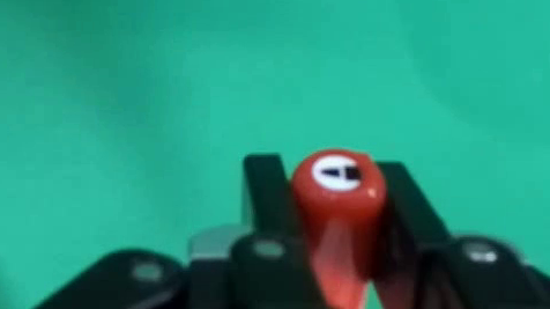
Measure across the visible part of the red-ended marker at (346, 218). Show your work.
Real size ≈ 2.9 cm
Opposite edges: (329, 149), (366, 297)
Size in the image = √((366 − 329)² + (297 − 149)²) = 153 px
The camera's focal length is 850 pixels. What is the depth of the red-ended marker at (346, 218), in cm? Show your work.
Depth = focal length × real size ÷ size in the image = 850 × 2.9 ÷ 153 = 16.1 cm
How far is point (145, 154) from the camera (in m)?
0.395
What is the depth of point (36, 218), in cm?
38.5
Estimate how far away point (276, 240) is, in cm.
13.0
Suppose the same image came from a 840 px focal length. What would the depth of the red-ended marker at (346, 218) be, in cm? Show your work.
Depth = focal length × real size ÷ size in the image = 840 × 2.9 ÷ 153 = 15.9 cm
